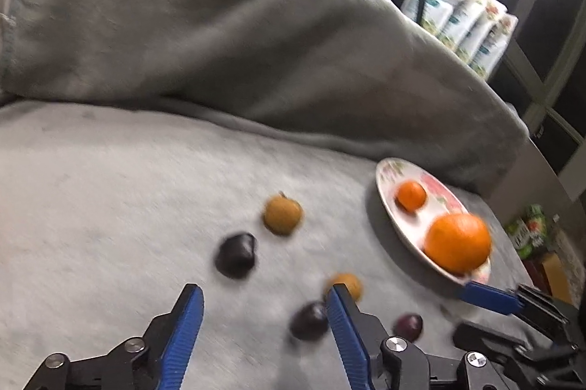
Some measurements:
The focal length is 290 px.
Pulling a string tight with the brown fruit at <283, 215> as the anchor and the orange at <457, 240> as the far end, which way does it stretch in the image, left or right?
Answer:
Right
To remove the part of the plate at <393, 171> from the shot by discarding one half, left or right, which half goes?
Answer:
Right
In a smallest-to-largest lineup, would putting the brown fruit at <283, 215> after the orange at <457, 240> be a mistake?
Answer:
Yes
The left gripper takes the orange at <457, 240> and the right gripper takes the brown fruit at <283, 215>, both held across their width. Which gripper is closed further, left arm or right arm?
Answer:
Right arm
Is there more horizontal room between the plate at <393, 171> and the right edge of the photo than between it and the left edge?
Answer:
No
